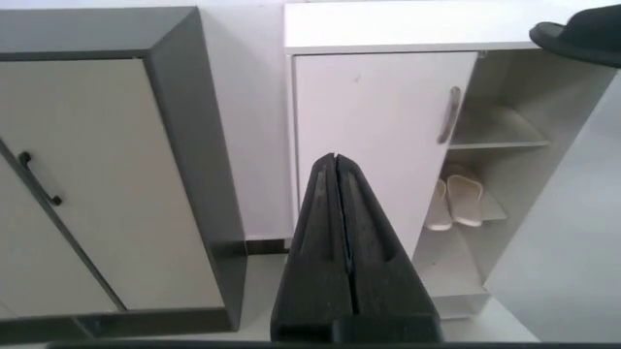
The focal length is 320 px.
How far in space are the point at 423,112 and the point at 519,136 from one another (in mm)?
265

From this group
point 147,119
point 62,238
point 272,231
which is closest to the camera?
point 147,119

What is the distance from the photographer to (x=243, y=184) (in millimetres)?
840

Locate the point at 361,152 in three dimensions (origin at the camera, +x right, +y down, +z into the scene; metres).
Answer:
(0.077, -0.039, 0.474)

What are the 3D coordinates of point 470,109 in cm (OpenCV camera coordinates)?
(33.6, -14.7, 66.0)

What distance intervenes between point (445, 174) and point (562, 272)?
0.287 meters

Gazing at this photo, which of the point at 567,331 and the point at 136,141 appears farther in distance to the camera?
the point at 567,331

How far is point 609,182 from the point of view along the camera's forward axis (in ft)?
1.591

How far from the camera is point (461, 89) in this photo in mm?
419

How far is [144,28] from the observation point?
44.2cm

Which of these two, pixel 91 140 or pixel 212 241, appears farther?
pixel 212 241

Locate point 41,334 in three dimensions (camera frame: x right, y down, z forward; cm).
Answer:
(-67.3, 39.1, 78.9)

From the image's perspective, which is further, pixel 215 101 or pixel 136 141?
pixel 215 101

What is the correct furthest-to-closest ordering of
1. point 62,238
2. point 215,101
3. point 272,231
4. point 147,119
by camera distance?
1. point 272,231
2. point 215,101
3. point 62,238
4. point 147,119

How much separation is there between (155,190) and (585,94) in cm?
68.9

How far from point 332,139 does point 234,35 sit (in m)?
0.317

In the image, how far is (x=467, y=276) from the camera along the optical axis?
785 mm

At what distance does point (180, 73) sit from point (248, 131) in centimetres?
27.6

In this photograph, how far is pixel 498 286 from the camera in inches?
28.44

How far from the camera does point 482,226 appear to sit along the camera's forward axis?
77.3 centimetres

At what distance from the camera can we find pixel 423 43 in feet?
1.242

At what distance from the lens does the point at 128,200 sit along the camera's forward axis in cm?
51.0

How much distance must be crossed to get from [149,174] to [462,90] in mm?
464
